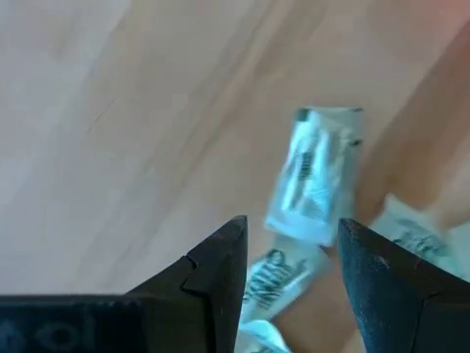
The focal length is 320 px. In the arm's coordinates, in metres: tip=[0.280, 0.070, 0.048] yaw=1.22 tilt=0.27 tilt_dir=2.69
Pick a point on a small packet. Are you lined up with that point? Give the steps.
Small packet: pixel (312, 196)
Where the gripper would land: (287, 211)
Gap right in the image ≈ 0.012 m
Gap up in the image ≈ 0.008 m
Image right, in the arm's axes = (cos(yaw), sin(yaw)) = (cos(1.22), sin(1.22)) = (0.344, 0.939)
Image up, in the arm's axes = (-sin(yaw), cos(yaw)) = (-0.939, 0.344)
Move = gap right * image right + gap up * image up = 0.012 * (0.344, 0.939) + 0.008 * (-0.939, 0.344) = (-0.003, 0.014) m
New position = tip + move = (0.280, 0.070) + (-0.003, 0.014) = (0.277, 0.084) m
Distance to move = sqrt((-0.003)^2 + 0.014^2) = 0.014 m
Lined up (within 0.02 m)? 0.014 < 0.02, so yes
